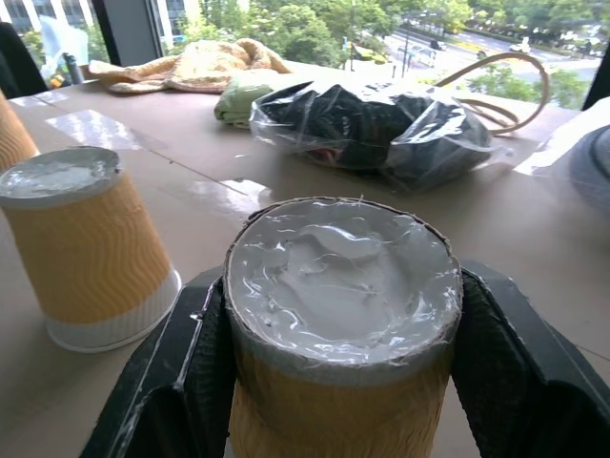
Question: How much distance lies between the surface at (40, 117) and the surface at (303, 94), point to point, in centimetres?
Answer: 37.4 cm.

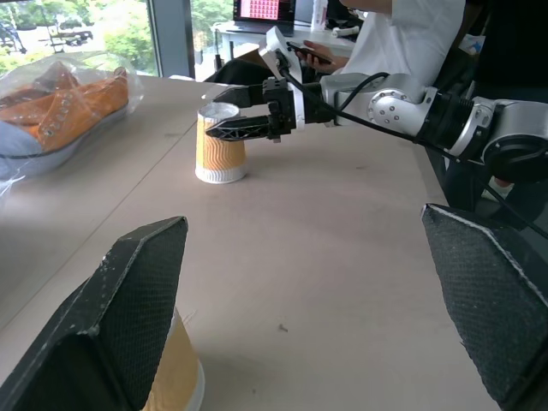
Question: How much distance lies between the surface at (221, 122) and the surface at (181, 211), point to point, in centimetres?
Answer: 11.1 cm.

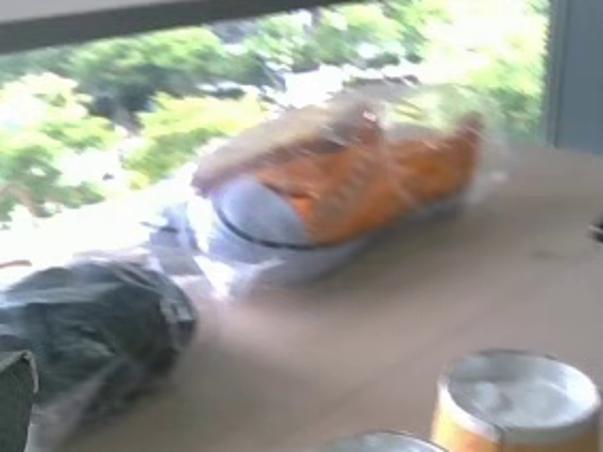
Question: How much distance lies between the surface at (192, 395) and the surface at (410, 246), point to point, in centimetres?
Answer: 25.4 cm.

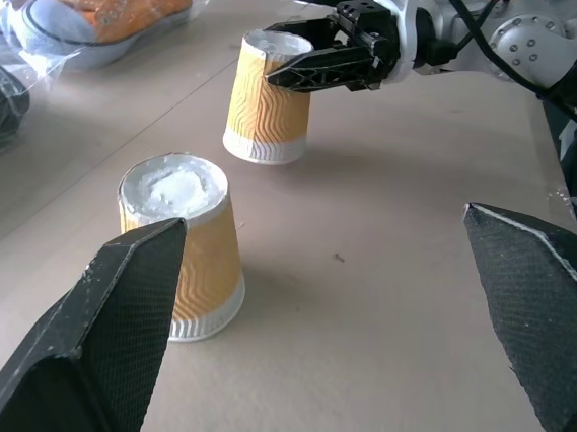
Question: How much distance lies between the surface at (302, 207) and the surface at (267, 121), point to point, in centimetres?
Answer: 7.1 cm.

